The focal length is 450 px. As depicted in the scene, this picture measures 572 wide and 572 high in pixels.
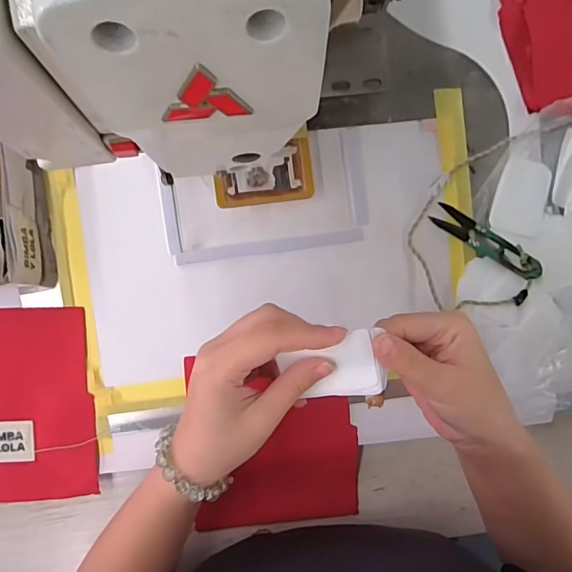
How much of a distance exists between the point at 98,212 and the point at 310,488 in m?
0.302

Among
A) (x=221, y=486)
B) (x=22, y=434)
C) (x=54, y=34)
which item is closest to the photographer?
(x=54, y=34)

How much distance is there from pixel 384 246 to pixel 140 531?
0.970ft

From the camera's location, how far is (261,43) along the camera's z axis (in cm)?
16.7

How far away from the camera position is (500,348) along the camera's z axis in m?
0.395

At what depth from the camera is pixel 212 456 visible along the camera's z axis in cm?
25.8

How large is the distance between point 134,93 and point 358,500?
0.377m

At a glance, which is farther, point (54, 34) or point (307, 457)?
point (307, 457)

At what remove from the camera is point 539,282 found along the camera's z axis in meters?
0.401

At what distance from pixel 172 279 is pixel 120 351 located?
2.99 inches

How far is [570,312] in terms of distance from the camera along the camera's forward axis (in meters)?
0.397

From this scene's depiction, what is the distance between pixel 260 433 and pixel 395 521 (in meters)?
0.233

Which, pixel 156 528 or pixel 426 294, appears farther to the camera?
pixel 426 294

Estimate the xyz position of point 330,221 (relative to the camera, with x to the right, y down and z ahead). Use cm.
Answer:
(3.9, -5.5, 40.1)

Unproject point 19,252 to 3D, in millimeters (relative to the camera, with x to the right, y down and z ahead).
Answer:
(-207, -24, 352)

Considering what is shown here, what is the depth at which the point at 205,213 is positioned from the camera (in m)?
0.390

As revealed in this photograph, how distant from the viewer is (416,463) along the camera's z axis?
0.413 metres

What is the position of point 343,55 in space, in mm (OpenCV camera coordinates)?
(45, -180, 376)

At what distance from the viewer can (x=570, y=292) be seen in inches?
15.67

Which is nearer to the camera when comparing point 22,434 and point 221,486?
point 221,486

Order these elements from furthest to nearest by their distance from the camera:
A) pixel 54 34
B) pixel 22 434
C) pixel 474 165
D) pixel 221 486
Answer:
pixel 474 165, pixel 22 434, pixel 221 486, pixel 54 34

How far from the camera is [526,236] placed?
15.99 inches
